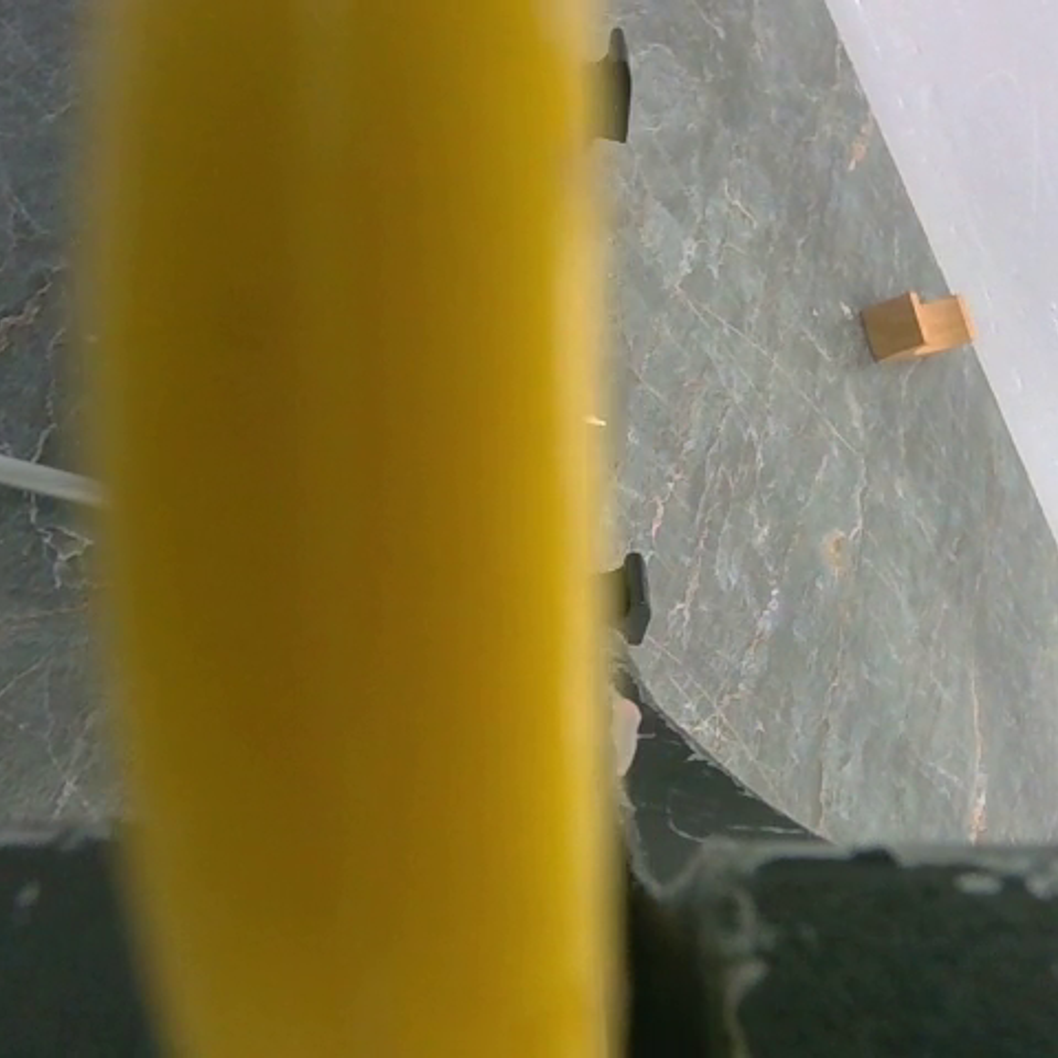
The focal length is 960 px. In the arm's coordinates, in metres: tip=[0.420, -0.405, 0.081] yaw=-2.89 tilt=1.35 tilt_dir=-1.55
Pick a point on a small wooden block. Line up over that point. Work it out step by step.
Small wooden block: pixel (915, 325)
Where the gripper would land: (331, 708)
Offset right in the picture ≈ 0.269 m
Offset up in the picture ≈ 0.208 m
Picture right, in the arm's axes = (cos(yaw), sin(yaw)) = (cos(-2.89), sin(-2.89)) = (-0.969, -0.249)
Picture up, in the arm's axes = (-sin(yaw), cos(yaw)) = (0.249, -0.969)
Move = offset right · picture right + offset up · picture up = 0.269 · (-0.969, -0.249) + 0.208 · (0.249, -0.969) = (-0.209, -0.269) m
Target = tip + move = (0.420, -0.405) + (-0.209, -0.269) = (0.211, -0.674) m
Distance to move = √((-0.209)² + (-0.269)²) = 0.341 m
Lined up to begin with (within 0.02 m)? 0.341 ≥ 0.02, so no
